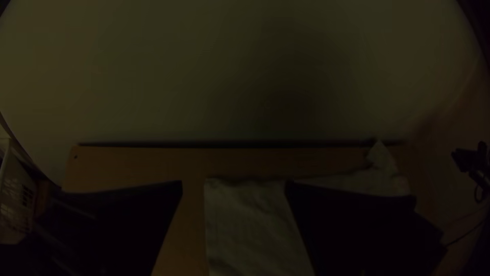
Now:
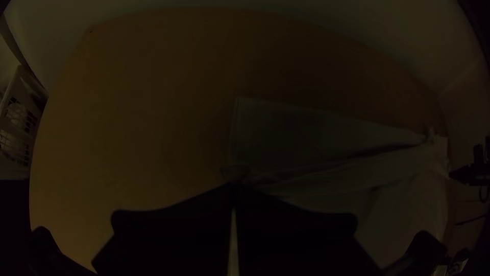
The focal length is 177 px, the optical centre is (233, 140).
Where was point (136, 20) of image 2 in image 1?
[114, 156]
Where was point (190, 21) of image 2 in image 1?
[164, 171]
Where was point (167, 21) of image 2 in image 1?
[143, 168]
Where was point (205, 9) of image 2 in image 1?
[177, 151]
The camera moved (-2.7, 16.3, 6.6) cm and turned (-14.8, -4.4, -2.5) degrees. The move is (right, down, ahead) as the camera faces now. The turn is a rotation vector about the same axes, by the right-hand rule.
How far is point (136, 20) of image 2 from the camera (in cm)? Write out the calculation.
In image 1: (114, 156)
Lens distortion: too large to triangulate
Depth ≈ 22.5 cm
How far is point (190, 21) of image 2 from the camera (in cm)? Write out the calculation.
In image 1: (164, 171)
Lens distortion: too large to triangulate
Depth ≈ 22.7 cm
